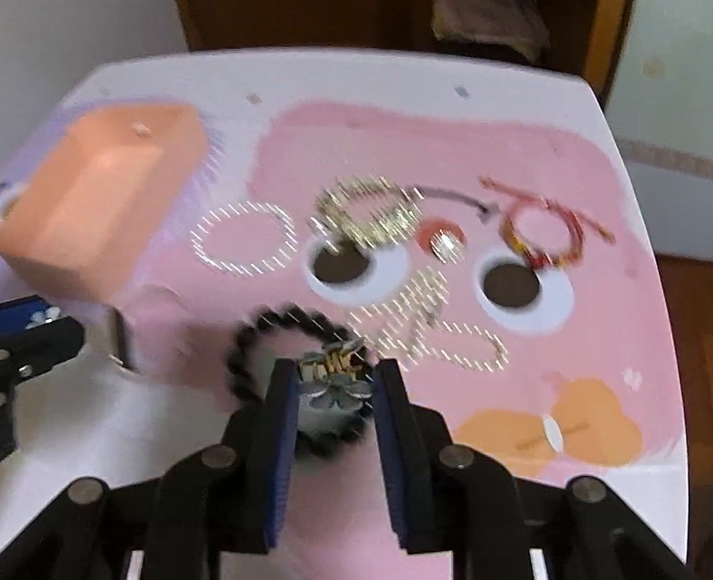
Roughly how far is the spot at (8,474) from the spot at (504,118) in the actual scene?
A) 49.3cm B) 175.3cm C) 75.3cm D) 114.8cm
A
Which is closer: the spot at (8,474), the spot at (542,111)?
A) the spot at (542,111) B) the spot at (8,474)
B
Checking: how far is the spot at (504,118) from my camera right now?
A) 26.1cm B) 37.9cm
B
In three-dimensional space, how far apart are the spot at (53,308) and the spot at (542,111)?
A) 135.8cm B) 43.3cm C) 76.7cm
B
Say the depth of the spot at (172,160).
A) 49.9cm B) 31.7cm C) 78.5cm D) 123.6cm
B
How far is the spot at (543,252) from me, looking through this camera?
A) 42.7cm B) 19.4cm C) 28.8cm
C
